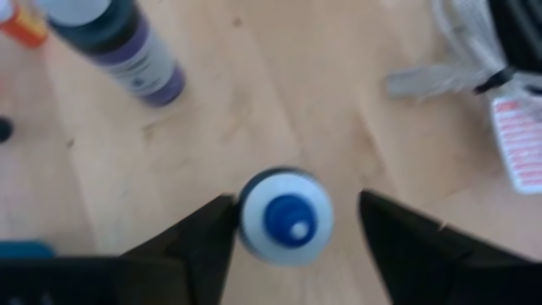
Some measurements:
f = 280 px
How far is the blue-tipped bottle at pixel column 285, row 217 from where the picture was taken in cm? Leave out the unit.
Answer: 8
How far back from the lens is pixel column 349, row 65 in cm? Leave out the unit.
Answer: 19
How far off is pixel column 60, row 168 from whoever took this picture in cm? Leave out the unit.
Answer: 18
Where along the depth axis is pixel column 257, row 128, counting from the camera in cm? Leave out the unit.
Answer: 18
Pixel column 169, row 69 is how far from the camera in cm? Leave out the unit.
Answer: 16
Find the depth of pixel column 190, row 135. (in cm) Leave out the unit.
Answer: 18
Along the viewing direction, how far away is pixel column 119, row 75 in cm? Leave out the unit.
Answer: 14
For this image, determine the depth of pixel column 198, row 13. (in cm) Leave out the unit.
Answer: 20
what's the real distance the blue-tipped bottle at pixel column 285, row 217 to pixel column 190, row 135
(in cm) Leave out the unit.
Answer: 12
